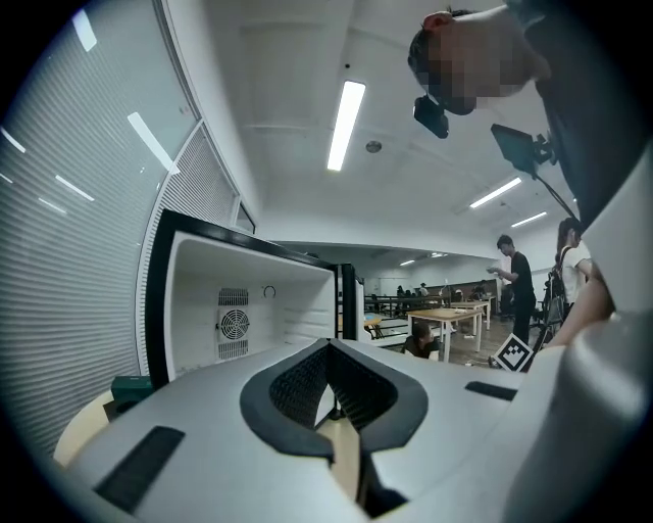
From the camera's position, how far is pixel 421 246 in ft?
10.849

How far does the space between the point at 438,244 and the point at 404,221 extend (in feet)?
3.733

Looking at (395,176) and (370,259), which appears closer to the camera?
(395,176)

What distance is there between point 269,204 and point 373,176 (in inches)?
85.48

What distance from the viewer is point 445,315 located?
6.808 feet

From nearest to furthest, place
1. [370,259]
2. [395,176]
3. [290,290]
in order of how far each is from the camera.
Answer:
[290,290]
[395,176]
[370,259]

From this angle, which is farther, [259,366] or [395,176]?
[395,176]

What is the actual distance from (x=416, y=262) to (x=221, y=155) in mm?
5299

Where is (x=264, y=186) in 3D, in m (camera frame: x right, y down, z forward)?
(-1.215, -1.551, 2.752)

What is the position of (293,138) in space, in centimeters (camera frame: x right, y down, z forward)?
(-51.1, -197.2, 199.0)

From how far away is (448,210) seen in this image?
11.571ft

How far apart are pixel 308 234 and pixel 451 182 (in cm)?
339.4

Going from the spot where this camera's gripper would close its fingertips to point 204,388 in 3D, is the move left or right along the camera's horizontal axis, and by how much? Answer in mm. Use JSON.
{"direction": "left", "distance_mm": 58}

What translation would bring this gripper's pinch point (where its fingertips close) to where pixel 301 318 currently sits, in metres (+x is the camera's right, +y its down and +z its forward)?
(-0.086, 0.117, 0.362)

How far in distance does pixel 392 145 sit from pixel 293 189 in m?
2.060

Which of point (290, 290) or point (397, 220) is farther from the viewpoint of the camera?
point (397, 220)

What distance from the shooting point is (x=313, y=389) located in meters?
0.084

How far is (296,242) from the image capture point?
9.656 ft

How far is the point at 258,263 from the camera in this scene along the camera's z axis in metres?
0.271

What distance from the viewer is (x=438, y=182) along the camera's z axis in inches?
107.02

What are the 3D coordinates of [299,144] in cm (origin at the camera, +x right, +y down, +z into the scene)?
(-42.9, -193.6, 210.2)

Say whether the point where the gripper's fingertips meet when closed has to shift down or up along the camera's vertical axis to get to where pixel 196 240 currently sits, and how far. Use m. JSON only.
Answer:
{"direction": "up", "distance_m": 0.084}

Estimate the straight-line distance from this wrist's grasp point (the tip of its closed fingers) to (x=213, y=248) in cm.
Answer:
19.7

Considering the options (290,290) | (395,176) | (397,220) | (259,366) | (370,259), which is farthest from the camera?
(370,259)

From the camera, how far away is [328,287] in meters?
0.445

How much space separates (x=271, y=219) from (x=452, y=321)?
353.8cm

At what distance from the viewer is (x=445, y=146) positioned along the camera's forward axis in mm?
1955
